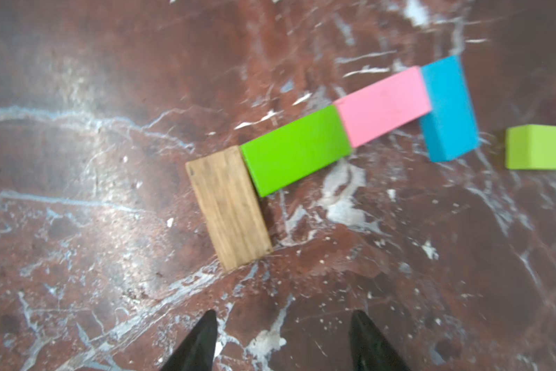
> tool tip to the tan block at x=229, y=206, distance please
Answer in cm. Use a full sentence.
The gap from the gripper tips to the tan block at x=229, y=206 is around 5.9 centimetres.
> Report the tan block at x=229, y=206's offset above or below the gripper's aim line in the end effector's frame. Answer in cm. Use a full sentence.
For the arm to point straight at the tan block at x=229, y=206, its up/down shift in the gripper's own frame is 2.1 centimetres up.
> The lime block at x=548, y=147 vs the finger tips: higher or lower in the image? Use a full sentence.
In the image, the lime block at x=548, y=147 appears higher than the finger tips.
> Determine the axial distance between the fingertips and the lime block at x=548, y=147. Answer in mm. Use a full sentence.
Along the gripper's pointing direction, the lime block at x=548, y=147 lies ahead of the fingertips by 105 millimetres.
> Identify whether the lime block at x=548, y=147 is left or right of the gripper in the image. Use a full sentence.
The lime block at x=548, y=147 is positioned to the gripper's right.
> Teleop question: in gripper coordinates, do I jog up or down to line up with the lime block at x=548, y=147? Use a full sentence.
For pointing at the lime block at x=548, y=147, the required vertical shift in the end effector's frame is up.
